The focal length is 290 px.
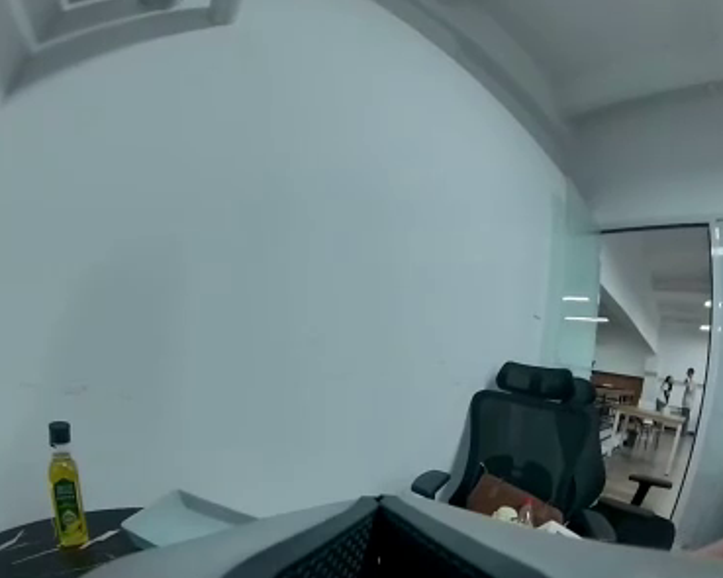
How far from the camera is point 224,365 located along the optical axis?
732 millimetres

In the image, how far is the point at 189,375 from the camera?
683 millimetres

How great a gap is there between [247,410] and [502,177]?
1569 mm

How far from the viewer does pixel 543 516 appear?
766mm

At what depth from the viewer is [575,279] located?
188.1 cm

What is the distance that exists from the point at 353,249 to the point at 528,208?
3.976 feet

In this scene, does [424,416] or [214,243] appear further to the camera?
[424,416]

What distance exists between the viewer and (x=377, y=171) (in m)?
1.03

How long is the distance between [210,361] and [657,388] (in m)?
5.87

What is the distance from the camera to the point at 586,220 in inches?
82.98

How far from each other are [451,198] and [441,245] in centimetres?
22.5

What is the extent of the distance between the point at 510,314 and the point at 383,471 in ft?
3.29

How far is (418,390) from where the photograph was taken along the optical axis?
106.5 centimetres

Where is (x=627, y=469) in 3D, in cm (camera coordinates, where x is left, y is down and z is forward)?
(-355.8, 222.2, 256.1)

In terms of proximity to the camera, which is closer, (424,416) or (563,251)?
(424,416)

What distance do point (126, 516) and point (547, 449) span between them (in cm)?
142.6

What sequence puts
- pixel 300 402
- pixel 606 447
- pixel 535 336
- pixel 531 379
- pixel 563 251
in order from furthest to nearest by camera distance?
pixel 606 447, pixel 563 251, pixel 535 336, pixel 531 379, pixel 300 402

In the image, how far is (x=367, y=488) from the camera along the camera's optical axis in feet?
3.01

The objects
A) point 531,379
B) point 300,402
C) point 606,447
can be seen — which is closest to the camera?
point 300,402

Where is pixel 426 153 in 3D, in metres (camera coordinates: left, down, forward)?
(-0.250, -0.550, 1.164)

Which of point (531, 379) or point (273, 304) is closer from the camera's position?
point (273, 304)

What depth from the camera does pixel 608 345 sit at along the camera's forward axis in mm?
3774

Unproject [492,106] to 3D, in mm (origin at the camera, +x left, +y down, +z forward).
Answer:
(-699, -1044, 1496)
